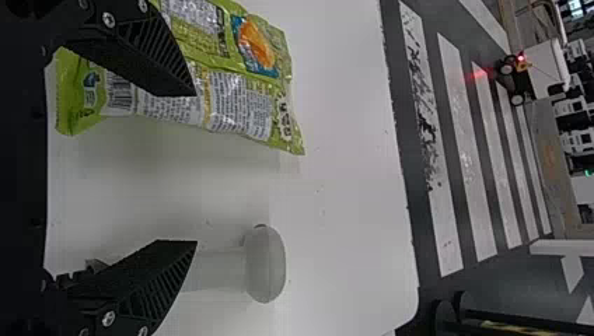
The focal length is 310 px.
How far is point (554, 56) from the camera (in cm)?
444.1
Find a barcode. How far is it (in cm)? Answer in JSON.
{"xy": [121, 101], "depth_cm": 22.2}
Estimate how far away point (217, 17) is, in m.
0.29
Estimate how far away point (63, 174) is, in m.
0.23
